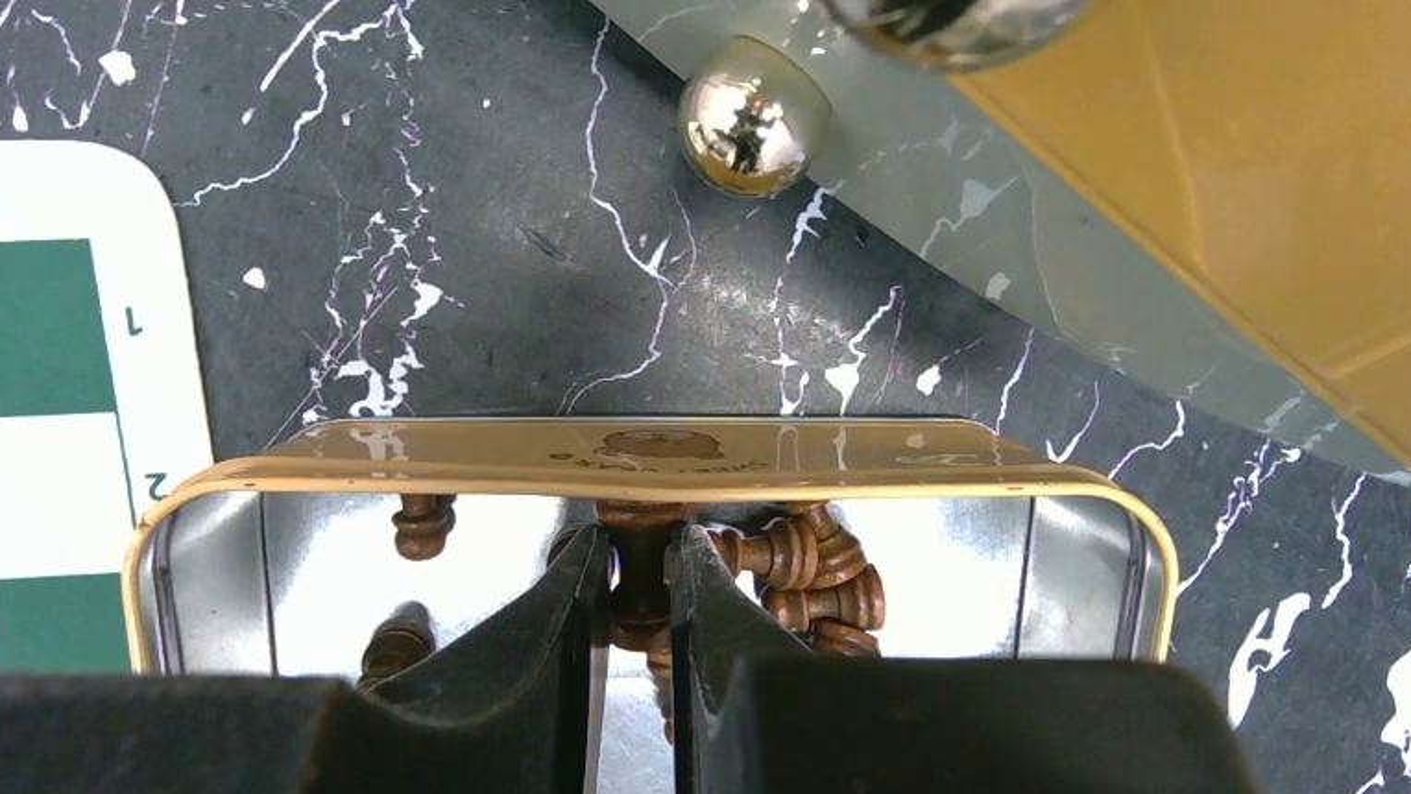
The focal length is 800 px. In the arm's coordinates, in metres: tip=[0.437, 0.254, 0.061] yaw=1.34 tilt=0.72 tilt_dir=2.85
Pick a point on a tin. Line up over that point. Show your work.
Tin: pixel (638, 462)
Where the gripper would land: (635, 499)
Offset right in the picture ≈ 0.000 m
Offset up in the picture ≈ 0.016 m
Picture right, in the arm's axes = (cos(yaw), sin(yaw)) = (cos(1.34), sin(1.34)) = (0.229, 0.973)
Picture up, in the arm's axes = (-sin(yaw), cos(yaw)) = (-0.973, 0.229)
Move = offset right · picture right + offset up · picture up = 0.000 · (0.229, 0.973) + 0.016 · (-0.973, 0.229) = (-0.016, 0.004) m
New position = tip + move = (0.437, 0.254) + (-0.016, 0.004) = (0.421, 0.258) m
Length of the move = √((-0.016)² + 0.004²) = 0.016 m
Lined up to begin with (within 0.02 m)? 0.016 < 0.02, so yes
